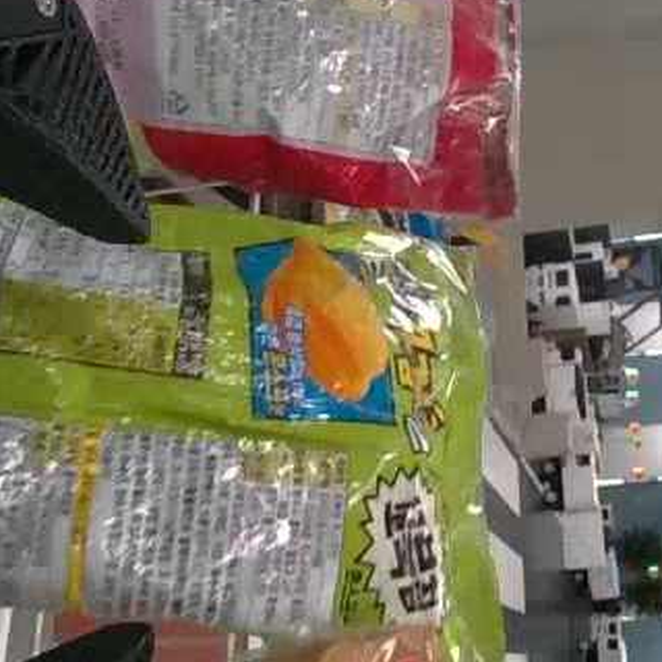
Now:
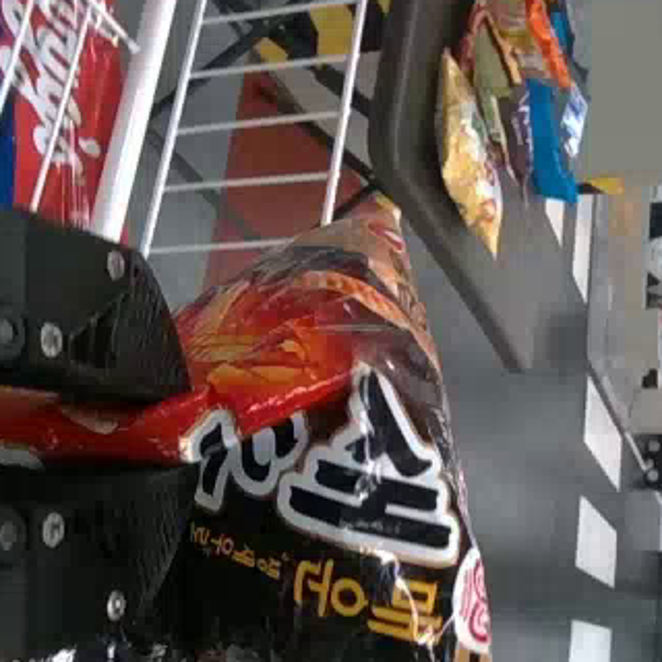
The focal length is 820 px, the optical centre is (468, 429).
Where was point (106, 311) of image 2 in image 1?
moved
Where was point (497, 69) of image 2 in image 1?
hidden
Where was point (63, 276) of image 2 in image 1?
moved
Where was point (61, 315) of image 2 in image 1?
moved
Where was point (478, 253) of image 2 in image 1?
hidden
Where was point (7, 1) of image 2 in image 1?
out of view
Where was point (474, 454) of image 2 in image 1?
hidden
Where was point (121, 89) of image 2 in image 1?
hidden
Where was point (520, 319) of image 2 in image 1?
hidden
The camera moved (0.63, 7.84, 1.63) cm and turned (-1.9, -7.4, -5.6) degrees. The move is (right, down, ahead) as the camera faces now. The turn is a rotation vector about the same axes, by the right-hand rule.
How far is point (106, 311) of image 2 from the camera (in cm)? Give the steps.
Match in image 1: it moved, so can't triangulate
Estimated depth ≈ 14.7 cm
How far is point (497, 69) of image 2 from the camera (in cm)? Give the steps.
Match in image 1: hidden, so can't triangulate
Estimated depth ≈ 115.6 cm
